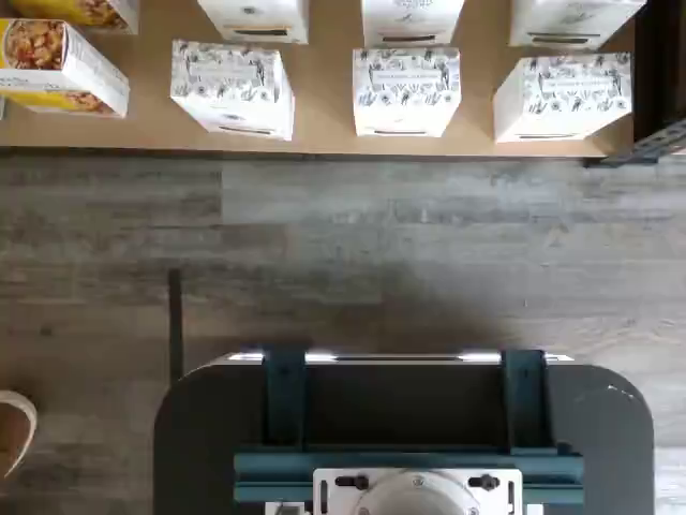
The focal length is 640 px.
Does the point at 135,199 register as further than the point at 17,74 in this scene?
Yes

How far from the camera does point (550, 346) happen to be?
980 mm

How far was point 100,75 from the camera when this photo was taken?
0.828 metres

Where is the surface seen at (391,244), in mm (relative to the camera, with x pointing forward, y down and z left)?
(988, -39, -61)

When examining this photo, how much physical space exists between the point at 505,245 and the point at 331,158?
0.296 metres

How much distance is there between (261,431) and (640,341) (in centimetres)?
62.1

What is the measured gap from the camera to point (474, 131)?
915mm

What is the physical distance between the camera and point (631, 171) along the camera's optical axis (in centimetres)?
97.7

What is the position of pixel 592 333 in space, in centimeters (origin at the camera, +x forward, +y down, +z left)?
(97.8, 9.6, -36.2)

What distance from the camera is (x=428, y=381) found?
0.641 m

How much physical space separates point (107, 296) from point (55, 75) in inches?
14.52

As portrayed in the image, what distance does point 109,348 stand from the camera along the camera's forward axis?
0.999m

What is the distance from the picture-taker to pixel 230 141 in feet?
3.029

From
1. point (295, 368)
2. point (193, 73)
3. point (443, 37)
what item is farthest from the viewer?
point (443, 37)

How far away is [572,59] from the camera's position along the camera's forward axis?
72.9cm

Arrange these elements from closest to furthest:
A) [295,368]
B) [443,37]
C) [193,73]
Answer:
[295,368] → [193,73] → [443,37]

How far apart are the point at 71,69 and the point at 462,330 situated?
63.3 centimetres

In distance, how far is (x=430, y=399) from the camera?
0.640 m

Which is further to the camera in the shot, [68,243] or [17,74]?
[68,243]

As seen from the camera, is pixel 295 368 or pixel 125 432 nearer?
pixel 295 368

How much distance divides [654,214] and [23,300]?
3.179 feet

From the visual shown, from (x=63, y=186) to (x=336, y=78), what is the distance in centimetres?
45.2

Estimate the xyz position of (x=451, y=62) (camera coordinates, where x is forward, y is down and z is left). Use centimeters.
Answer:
(73.4, -23.3, -11.3)
